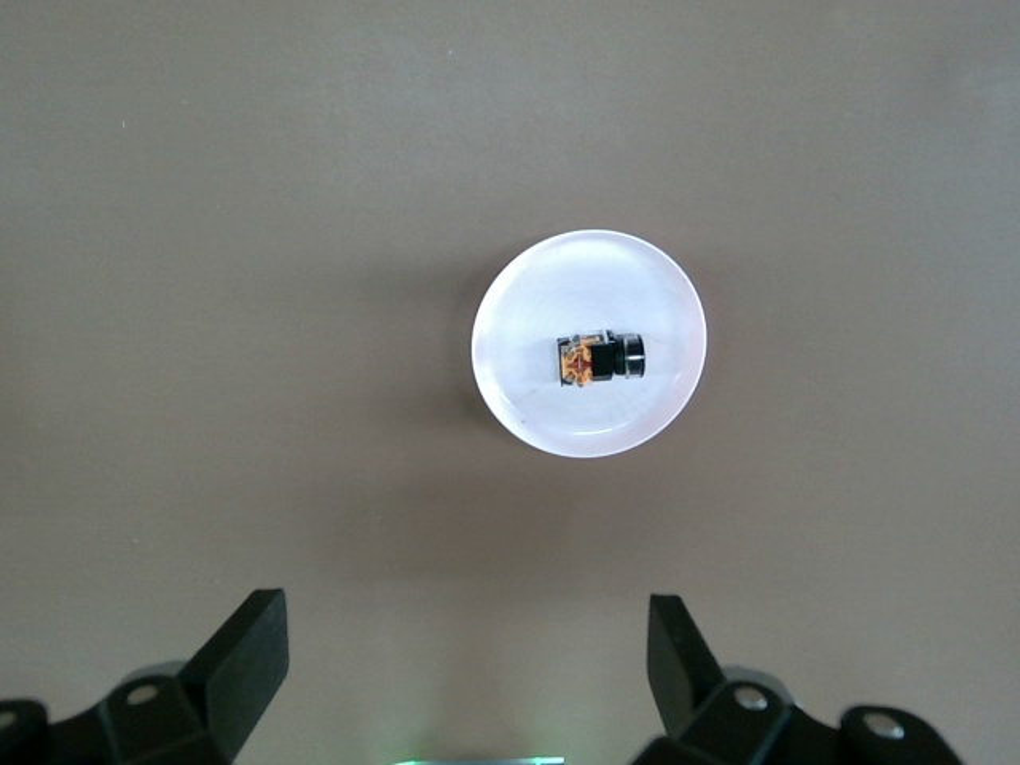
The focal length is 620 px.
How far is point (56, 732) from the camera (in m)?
0.101
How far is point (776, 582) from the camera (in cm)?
57.6
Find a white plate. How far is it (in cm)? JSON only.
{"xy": [579, 282], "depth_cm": 48.3}
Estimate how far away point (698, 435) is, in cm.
52.8
